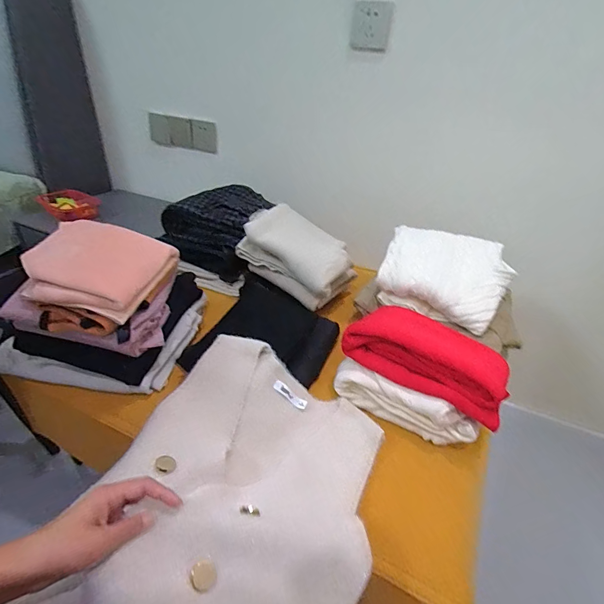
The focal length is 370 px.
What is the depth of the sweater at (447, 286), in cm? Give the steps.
Edge pixels: (389, 243), (504, 297)
Actual span: about 25.7 cm
Span in pixels = sqrt((504 - 389)^2 + (297 - 243)^2) = 127 px
Distance from the camera = focal length * actual span / span in pixels = 370 * 25.7 / 127 = 74.9 cm
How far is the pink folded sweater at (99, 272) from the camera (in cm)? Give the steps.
Edge pixels: (23, 253), (154, 289)
Actual span: about 21.3 cm
Span in pixels = sqrt((154 - 23)^2 + (289 - 253)^2) = 136 px
Distance from the camera = focal length * actual span / span in pixels = 370 * 21.3 / 136 = 57.9 cm
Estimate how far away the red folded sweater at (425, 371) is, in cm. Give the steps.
Edge pixels: (351, 323), (505, 400)
Actual span: about 27.9 cm
Span in pixels = sqrt((505 - 351)^2 + (400 - 323)^2) = 172 px
Distance from the camera = focal length * actual span / span in pixels = 370 * 27.9 / 172 = 60.0 cm
